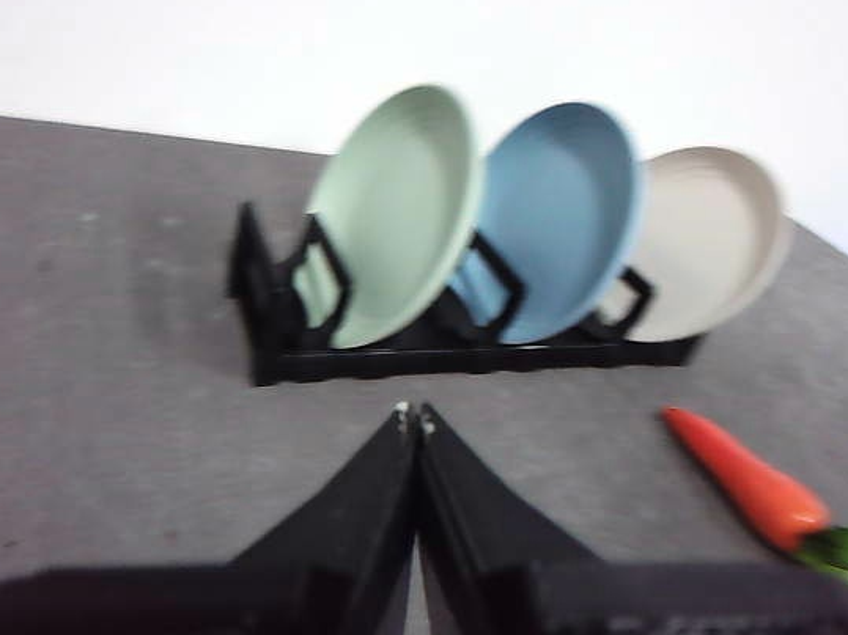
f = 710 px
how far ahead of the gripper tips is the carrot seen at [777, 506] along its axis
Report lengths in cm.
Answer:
28.2 centimeters
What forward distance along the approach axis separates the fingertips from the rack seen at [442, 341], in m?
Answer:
0.407 meters
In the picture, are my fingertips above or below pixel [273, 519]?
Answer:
Above
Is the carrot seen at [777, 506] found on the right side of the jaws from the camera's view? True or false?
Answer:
True
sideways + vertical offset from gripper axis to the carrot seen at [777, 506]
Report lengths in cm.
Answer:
Right by 24.2 centimeters, down by 23.5 centimeters
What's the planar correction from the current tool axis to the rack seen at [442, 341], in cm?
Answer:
Right by 2.3 centimeters, down by 17.3 centimeters
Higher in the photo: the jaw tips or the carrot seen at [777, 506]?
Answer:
The jaw tips
